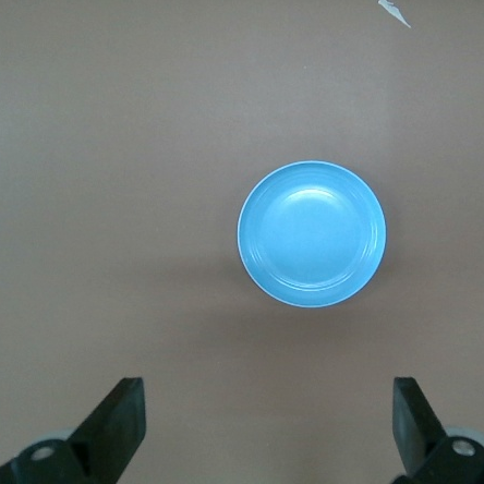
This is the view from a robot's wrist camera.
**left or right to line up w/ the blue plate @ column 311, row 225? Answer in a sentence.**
The lateral correction needed for the blue plate @ column 311, row 225 is to the right.

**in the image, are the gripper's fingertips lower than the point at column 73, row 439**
No.

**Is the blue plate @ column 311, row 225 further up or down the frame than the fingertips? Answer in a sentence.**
In the frame, the blue plate @ column 311, row 225 appears further up.

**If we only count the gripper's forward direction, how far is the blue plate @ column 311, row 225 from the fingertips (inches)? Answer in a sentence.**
Along the gripper's pointing direction, the blue plate @ column 311, row 225 lies ahead of the fingertips by 16.4 inches.

